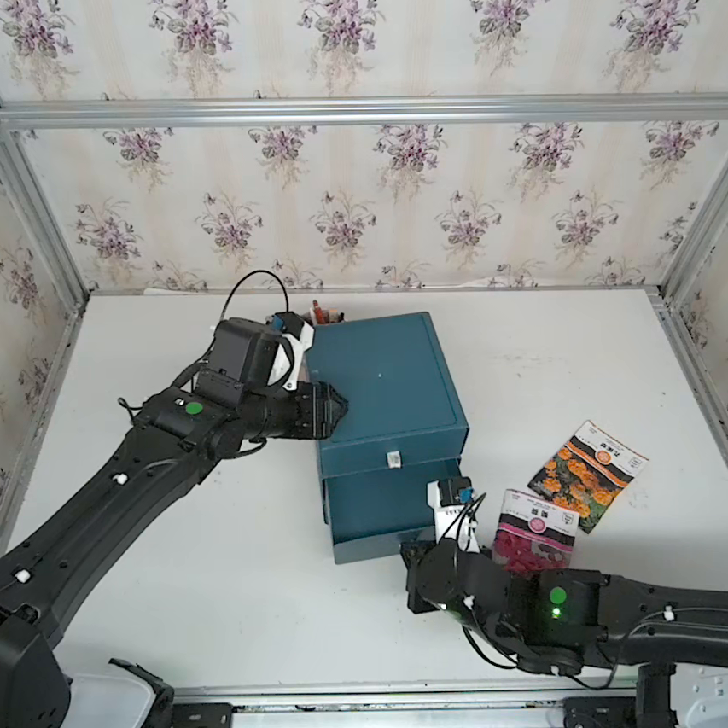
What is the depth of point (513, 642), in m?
0.563
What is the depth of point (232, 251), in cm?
118.9
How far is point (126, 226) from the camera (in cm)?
114.5
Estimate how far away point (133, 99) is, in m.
0.963
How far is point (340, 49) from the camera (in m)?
0.923
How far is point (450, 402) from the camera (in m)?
0.794
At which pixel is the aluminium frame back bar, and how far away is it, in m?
(256, 107), 0.969 m
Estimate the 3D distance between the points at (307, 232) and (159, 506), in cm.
73.6
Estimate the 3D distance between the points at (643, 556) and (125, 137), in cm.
102.7
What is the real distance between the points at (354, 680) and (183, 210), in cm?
81.0
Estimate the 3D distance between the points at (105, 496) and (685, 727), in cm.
59.6
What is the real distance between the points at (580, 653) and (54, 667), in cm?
41.7
